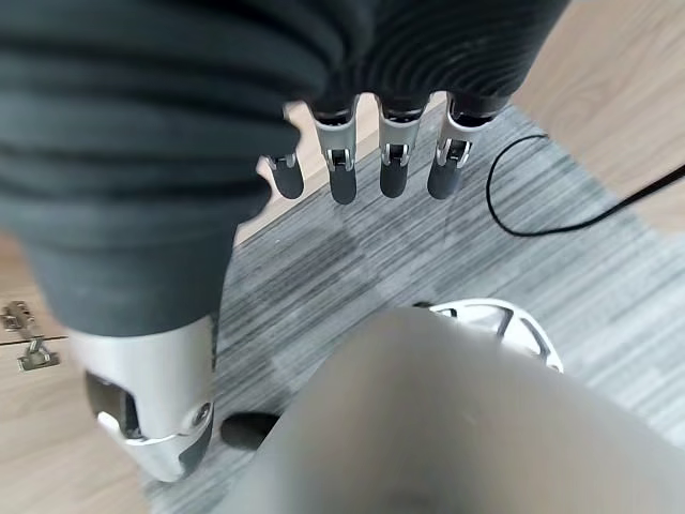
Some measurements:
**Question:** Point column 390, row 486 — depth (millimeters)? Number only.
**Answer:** 126

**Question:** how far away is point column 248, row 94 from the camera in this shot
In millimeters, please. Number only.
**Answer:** 54

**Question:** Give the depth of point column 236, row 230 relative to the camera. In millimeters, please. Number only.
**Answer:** 70

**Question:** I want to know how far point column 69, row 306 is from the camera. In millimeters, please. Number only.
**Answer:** 61

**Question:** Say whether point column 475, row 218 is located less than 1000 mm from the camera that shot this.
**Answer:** yes

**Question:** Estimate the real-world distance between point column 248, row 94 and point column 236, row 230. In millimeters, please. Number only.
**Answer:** 26

